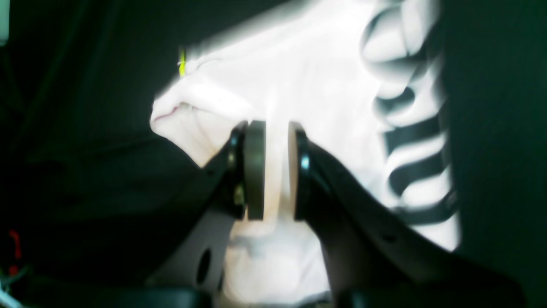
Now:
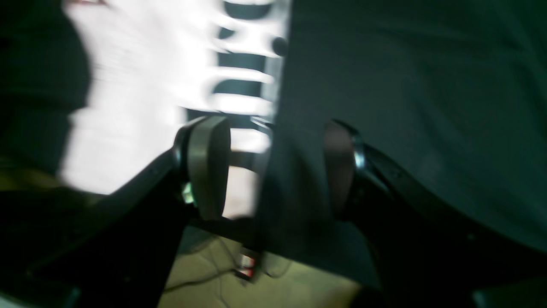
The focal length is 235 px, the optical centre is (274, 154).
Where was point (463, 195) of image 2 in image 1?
out of view
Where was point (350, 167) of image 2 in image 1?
on the gripper
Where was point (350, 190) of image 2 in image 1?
on the gripper
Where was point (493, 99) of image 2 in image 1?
out of view
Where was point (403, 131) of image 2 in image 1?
out of view
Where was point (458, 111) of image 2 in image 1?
out of view
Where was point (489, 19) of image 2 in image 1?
out of view
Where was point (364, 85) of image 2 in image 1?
out of view
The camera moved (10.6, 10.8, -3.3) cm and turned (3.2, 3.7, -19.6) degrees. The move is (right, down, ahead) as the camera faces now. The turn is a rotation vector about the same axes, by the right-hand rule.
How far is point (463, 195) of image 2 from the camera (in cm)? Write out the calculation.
In image 1: out of view, so can't triangulate
Depth ≈ 18.7 cm
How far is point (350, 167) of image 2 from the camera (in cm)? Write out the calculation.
In image 1: it moves with the camera, so can't triangulate
Depth ≈ 8.1 cm
